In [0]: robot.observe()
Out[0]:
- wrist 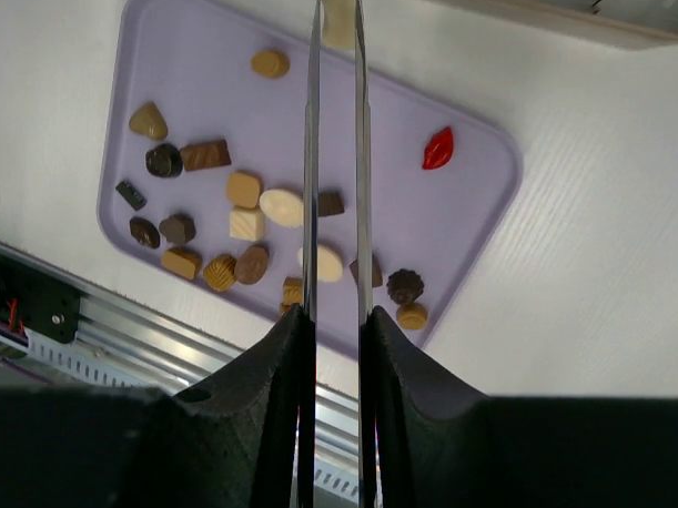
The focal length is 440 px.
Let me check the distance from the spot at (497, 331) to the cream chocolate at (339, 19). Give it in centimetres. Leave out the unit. 26.5
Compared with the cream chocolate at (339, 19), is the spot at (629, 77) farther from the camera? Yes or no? Yes
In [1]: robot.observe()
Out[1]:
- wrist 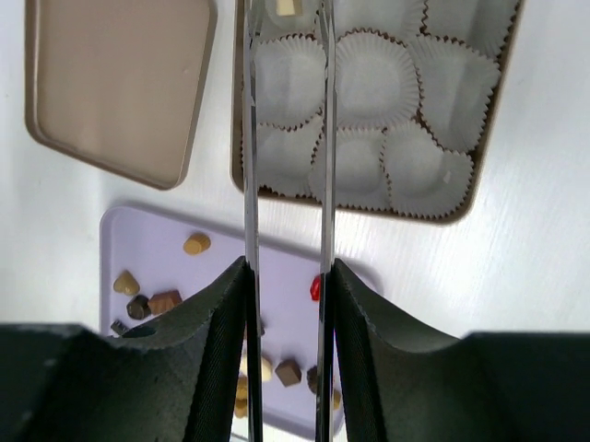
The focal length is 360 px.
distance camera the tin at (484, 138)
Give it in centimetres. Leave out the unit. 24.5
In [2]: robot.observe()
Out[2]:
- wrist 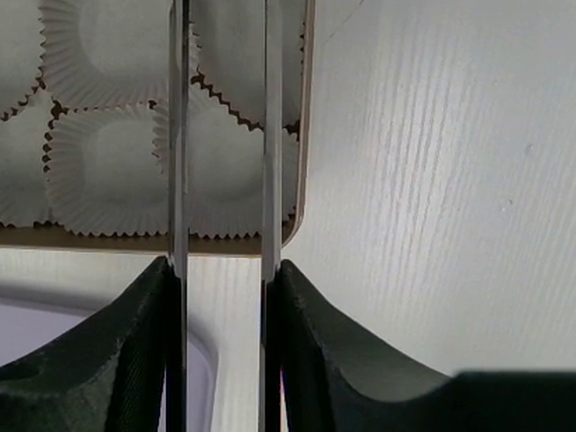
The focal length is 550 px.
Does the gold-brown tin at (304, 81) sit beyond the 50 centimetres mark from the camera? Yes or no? No
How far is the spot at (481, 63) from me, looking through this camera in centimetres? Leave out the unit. 26.5
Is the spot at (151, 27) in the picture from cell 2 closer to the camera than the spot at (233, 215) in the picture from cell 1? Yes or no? Yes
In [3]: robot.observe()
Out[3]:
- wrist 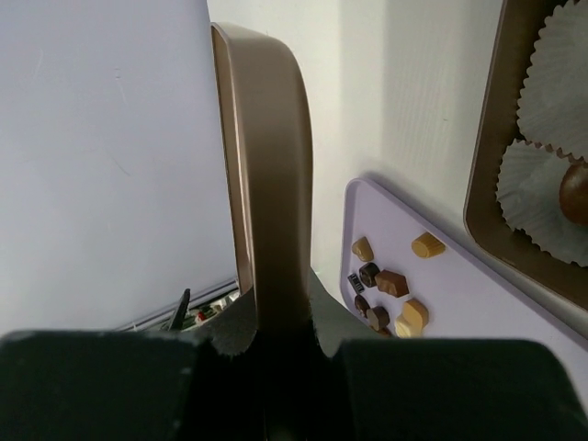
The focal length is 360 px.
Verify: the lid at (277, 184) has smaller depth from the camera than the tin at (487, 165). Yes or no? Yes
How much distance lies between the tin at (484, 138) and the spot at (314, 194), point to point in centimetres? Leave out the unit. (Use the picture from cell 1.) 12.9
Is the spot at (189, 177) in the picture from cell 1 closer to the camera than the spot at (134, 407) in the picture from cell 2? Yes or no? No
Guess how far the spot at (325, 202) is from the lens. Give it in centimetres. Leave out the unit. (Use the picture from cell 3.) 46.5
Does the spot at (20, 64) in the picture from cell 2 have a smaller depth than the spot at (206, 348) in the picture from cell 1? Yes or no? No
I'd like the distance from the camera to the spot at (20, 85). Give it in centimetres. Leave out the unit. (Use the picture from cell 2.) 25.4
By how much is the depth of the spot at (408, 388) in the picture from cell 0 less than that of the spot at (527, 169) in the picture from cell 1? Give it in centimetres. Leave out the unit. 20.8
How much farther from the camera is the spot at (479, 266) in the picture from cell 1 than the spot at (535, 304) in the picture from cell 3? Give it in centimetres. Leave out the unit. 7.6
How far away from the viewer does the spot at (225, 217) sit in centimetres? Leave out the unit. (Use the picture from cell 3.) 88.8
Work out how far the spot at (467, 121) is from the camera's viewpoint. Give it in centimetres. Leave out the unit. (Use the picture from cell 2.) 27.6
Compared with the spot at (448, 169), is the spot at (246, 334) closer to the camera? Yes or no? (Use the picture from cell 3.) Yes
